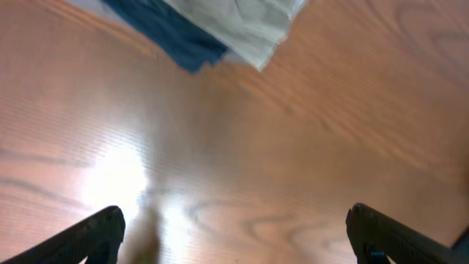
vertical offset, wrist-cam image, gripper line to the dark black garment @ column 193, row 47
(a) down by 0.034 m
(b) up by 0.034 m
Answer: b
Relative to my fingertips, how far to the side is the dark black garment?
(a) left by 0.059 m
(b) right by 0.059 m
Answer: a
how far forward along the gripper's pointing direction is the dark black garment relative to the finger tips
(a) 0.179 m
(b) 0.275 m
Answer: b
